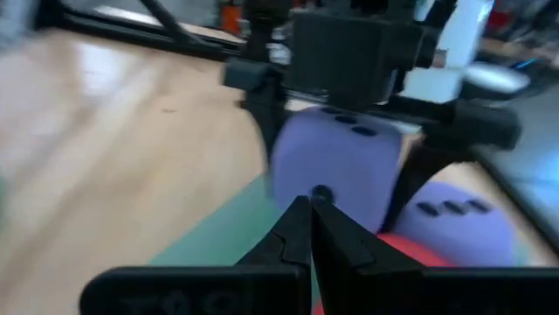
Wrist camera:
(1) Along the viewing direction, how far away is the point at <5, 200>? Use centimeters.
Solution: approximately 23.9 cm
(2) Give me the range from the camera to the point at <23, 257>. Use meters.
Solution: approximately 0.205 m
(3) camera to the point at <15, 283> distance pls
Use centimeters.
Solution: approximately 19.1 cm
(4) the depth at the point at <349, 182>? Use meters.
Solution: approximately 0.166 m
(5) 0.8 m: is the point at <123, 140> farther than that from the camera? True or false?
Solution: false
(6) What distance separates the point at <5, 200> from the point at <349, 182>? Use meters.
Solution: approximately 0.285 m
